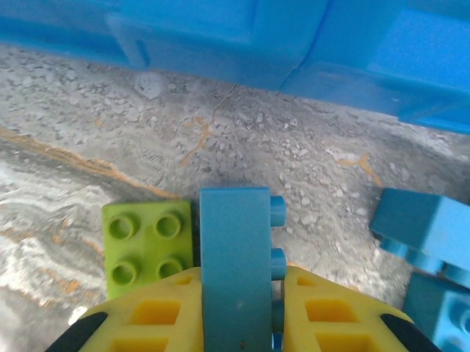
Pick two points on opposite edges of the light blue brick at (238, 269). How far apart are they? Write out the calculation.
Physical size ≈ 2.6 cm
Endpoints: (201, 270), (285, 269)
Apparent size = sqrt((285 - 201)^2 + (270 - 269)^2) = 84 px
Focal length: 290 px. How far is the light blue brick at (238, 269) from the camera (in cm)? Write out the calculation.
Depth = focal length * physical size / apparent size = 290 * 2.6 / 84 = 9.0 cm
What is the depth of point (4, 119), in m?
0.107
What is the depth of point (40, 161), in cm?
10.9
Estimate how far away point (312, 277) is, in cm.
8.1
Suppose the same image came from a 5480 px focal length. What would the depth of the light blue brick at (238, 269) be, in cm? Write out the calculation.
Depth = focal length * physical size / apparent size = 5480 * 2.6 / 84 = 169.6 cm
